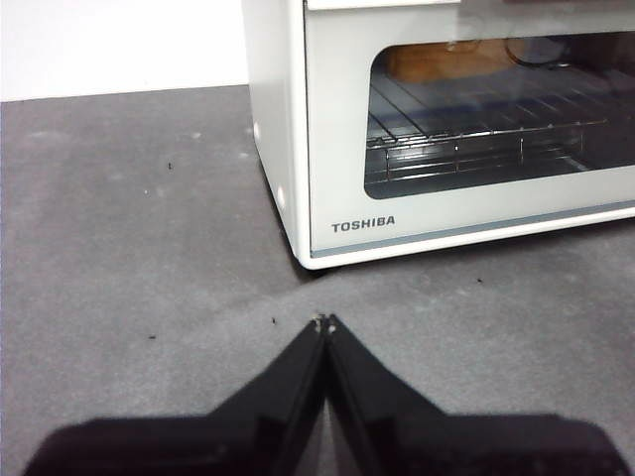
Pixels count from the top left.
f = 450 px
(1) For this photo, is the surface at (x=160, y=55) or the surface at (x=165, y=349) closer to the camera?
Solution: The closer one is the surface at (x=165, y=349).
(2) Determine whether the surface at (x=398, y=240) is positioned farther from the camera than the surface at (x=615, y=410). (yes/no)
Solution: yes
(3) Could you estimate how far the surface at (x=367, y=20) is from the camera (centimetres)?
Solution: Close to 20.6 centimeters.
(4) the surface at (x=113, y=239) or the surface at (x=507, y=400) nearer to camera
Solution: The surface at (x=507, y=400).
